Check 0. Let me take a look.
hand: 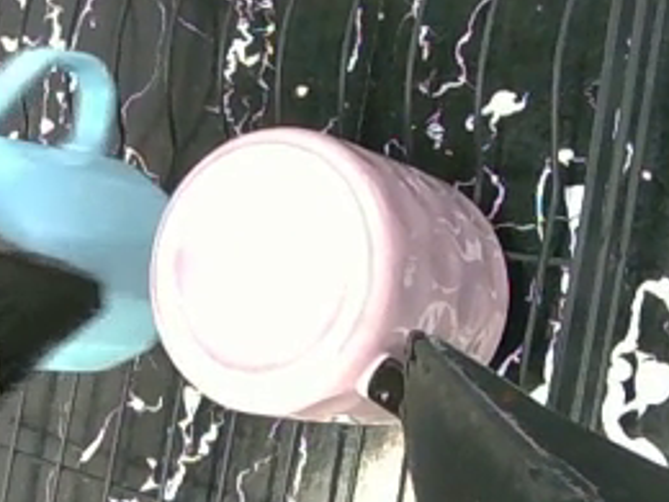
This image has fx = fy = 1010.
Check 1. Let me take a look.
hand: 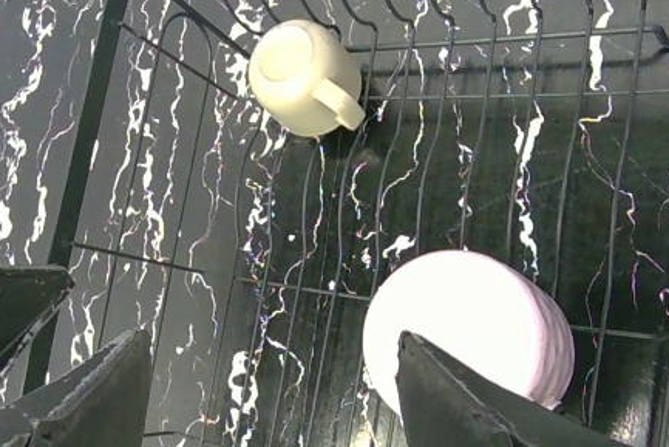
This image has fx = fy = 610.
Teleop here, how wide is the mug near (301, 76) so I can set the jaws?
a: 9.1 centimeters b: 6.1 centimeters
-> b: 6.1 centimeters
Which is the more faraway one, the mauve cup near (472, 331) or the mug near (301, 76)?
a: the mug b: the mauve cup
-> a: the mug
